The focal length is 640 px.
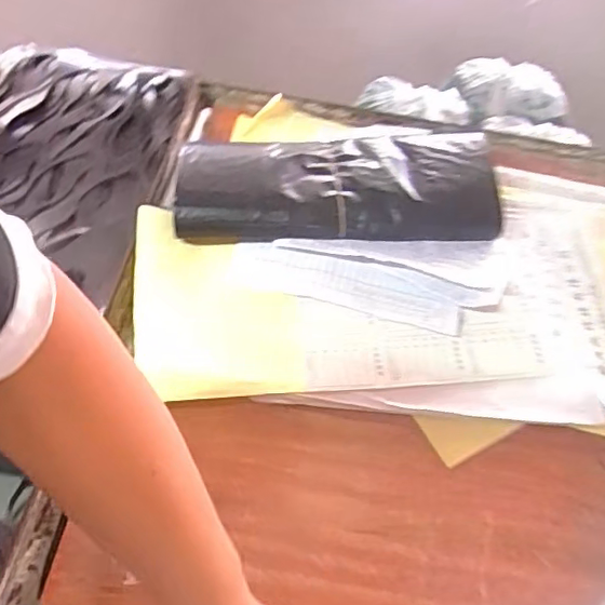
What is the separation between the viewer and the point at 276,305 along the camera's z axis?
0.558 metres

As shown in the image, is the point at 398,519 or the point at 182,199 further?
the point at 182,199

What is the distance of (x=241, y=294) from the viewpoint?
560 millimetres

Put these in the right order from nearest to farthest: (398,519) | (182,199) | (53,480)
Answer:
(53,480) < (398,519) < (182,199)

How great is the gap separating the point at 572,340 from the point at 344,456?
226 mm

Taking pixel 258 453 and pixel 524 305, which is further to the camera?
pixel 524 305

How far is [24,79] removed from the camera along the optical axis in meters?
1.431

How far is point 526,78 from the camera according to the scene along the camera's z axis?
1.434m

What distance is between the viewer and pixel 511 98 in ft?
4.825

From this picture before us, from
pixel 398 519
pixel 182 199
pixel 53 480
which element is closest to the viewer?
pixel 53 480

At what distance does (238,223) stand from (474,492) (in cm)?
30.3

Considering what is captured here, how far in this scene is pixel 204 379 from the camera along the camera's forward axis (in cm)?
52.0

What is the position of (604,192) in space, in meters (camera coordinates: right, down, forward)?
(0.310, -0.112, 0.653)

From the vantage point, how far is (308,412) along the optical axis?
0.525 metres

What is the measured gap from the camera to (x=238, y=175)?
58.6 cm

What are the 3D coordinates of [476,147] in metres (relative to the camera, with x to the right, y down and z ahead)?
(0.177, -0.157, 0.645)

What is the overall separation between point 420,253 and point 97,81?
113.2cm

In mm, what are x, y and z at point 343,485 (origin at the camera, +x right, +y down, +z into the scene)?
(32, 143, 498)

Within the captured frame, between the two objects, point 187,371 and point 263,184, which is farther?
point 263,184

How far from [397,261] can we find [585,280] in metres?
0.174

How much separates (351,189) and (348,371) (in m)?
0.171

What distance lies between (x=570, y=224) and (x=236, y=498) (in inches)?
15.65

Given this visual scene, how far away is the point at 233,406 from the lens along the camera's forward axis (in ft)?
1.713
